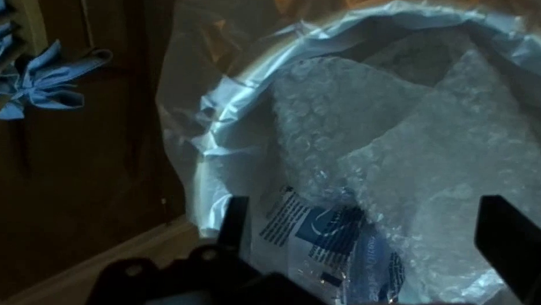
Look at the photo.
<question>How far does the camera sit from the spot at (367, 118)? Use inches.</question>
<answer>8.9 in</answer>
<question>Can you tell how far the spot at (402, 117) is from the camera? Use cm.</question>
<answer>22.4 cm</answer>
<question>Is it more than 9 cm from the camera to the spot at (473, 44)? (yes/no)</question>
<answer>Yes</answer>
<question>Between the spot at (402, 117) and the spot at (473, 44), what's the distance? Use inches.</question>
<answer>1.9 in</answer>
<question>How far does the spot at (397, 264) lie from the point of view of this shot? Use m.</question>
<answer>0.269 m</answer>
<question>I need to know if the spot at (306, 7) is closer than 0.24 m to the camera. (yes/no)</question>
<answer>Yes</answer>
